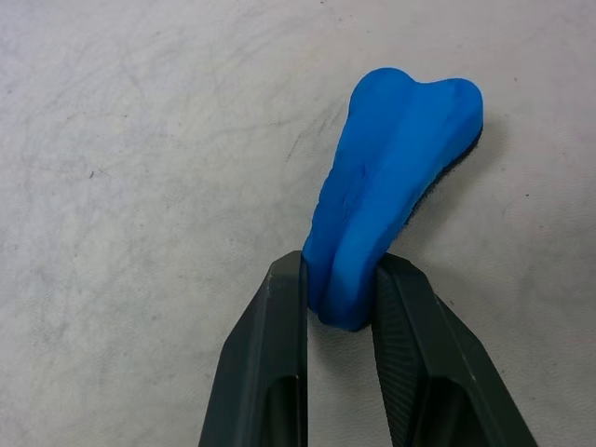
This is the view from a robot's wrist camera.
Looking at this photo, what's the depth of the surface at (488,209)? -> roughly 10.2 centimetres
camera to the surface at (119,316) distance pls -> roughly 10.8 centimetres
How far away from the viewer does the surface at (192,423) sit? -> roughly 9.5 centimetres
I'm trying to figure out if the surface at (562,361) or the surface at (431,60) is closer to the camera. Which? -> the surface at (562,361)
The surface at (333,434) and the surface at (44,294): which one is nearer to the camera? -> the surface at (333,434)
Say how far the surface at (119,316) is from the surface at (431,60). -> roughly 12.8 centimetres
